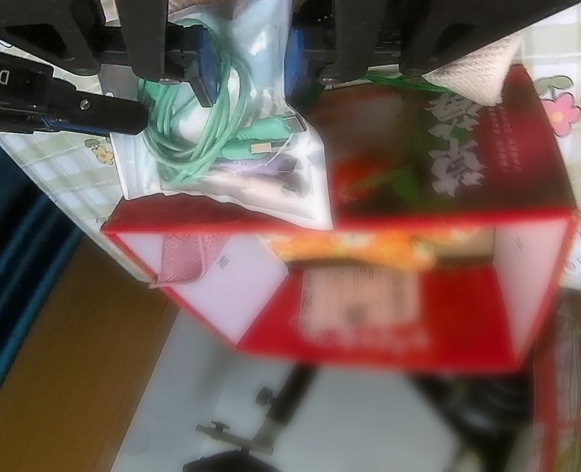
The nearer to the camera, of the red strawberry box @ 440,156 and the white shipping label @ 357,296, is the red strawberry box.
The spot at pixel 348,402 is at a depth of 1166 millimeters.
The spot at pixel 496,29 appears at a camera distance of 66 millimeters.
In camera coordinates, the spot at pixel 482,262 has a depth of 369 millimeters.
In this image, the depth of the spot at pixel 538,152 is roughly 163 millimeters.
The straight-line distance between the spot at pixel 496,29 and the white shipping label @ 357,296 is 358 millimeters.
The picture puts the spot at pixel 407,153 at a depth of 196 millimeters.
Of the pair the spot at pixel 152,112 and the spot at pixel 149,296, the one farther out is the spot at pixel 149,296.
